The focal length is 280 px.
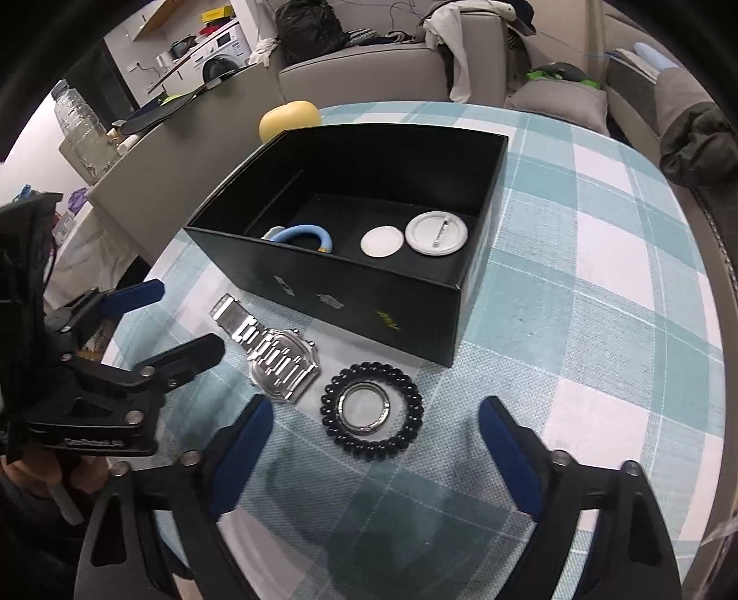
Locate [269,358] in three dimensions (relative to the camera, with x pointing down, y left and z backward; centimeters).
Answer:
(2.2, 6.1, -15.1)

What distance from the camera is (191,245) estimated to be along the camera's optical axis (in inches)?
10.20

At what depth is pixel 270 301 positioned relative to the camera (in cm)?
19.1

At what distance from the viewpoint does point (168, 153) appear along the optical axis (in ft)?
0.86

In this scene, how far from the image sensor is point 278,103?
0.38 meters

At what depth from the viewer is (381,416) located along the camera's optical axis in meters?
0.14

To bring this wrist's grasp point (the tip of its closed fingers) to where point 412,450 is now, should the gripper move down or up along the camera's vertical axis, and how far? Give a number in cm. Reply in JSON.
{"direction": "down", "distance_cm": 2.7}

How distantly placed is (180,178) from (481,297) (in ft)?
1.38

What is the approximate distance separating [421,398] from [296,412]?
6.9 cm

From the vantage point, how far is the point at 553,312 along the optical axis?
0.479 ft

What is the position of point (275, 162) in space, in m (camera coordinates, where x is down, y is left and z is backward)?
(-0.124, 0.081, -0.189)

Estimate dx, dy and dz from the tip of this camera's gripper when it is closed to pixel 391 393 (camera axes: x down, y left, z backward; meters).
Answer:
(0.002, -0.006, -0.015)

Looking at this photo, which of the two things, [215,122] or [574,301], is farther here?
[215,122]

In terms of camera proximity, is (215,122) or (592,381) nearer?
(592,381)

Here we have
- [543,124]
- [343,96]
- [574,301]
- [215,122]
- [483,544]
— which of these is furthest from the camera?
[343,96]

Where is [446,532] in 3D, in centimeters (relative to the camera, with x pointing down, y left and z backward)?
(10.1, -3.2, -10.4)

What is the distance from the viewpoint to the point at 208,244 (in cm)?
15.0

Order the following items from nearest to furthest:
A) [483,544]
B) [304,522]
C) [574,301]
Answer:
[483,544] < [304,522] < [574,301]

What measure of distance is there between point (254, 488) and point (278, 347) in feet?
0.28

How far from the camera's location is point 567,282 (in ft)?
0.50

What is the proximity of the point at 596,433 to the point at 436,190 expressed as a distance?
185 millimetres

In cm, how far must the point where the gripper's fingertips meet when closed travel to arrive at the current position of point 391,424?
1.9

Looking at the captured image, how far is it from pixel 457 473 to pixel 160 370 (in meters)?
0.15

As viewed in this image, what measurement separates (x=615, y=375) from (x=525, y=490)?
11.0 cm

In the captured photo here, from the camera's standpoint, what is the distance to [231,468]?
0.229ft

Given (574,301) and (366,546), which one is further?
(574,301)

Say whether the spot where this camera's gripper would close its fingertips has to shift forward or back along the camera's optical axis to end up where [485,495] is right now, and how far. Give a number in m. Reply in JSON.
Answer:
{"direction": "back", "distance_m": 0.020}
